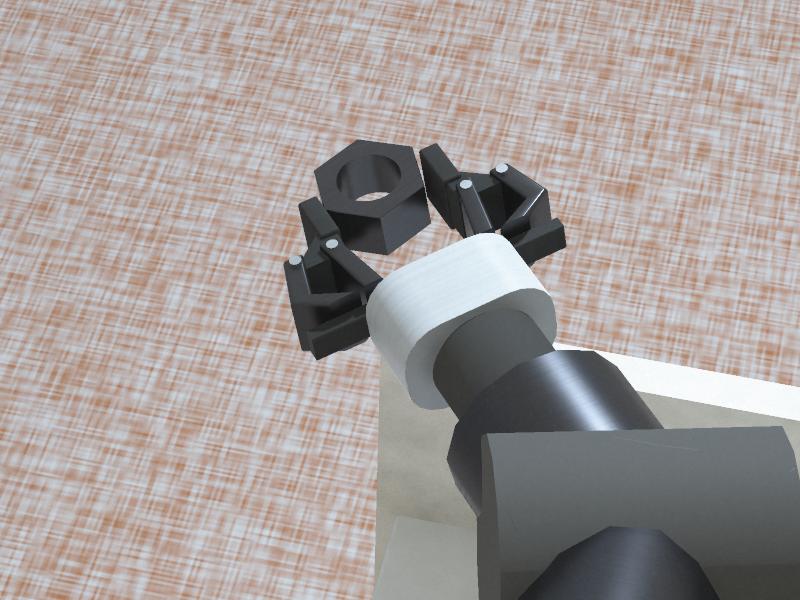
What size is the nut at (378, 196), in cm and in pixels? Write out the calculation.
Physical size ≈ 4.4 cm
Opposite edges: (350, 144), (404, 242)
Apparent size = √((404 − 350)² + (242 − 144)²) = 112 px
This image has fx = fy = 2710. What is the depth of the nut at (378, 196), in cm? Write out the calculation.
Depth = focal length × physical size / apparent size = 2710 × 4.4 / 112 = 106.5 cm
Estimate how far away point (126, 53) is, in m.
2.504
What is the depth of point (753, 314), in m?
2.293
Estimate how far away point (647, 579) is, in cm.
82.9
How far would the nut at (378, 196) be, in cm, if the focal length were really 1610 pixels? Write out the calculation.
Depth = focal length × physical size / apparent size = 1610 × 4.4 / 112 = 63.3 cm
